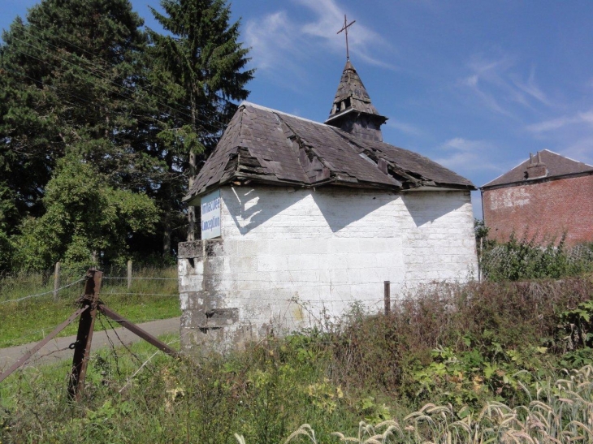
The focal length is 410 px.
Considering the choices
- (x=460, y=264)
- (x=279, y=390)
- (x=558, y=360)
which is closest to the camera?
(x=279, y=390)

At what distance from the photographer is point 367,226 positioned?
27.2 ft

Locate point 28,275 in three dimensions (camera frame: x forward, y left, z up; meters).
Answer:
(14.55, 9.44, -1.89)

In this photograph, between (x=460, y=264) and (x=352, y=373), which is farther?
(x=460, y=264)

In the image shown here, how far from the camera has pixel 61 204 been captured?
1633 centimetres

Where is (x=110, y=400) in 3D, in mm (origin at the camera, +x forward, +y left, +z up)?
(4055, 1824, -1756)

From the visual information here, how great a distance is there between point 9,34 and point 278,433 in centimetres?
2879

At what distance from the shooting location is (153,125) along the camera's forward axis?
25.4 meters

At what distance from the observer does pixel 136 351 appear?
25.7 feet

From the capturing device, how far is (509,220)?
108 ft

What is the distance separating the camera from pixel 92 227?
676 inches

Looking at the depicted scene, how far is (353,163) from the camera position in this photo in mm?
8977

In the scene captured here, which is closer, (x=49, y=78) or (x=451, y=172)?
(x=451, y=172)

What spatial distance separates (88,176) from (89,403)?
52.1 feet

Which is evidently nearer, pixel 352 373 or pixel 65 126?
pixel 352 373

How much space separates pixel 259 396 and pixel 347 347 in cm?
207

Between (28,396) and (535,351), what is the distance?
18.4 ft

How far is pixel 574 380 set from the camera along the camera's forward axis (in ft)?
13.9

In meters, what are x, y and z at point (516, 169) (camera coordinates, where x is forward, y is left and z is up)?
(33.16, -17.66, 4.24)

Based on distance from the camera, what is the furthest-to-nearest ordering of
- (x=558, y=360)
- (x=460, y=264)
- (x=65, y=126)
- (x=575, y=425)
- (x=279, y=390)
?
(x=65, y=126) → (x=460, y=264) → (x=558, y=360) → (x=279, y=390) → (x=575, y=425)

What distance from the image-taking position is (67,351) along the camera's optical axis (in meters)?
8.73

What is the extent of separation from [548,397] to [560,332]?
8.51 feet

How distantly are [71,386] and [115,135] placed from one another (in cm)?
2310
